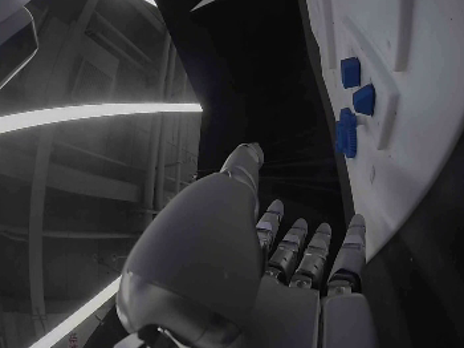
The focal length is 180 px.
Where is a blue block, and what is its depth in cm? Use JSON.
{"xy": [366, 97], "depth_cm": 10.1}
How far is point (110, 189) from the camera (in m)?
1.827
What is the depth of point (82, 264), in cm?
187.0
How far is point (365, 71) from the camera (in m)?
0.105
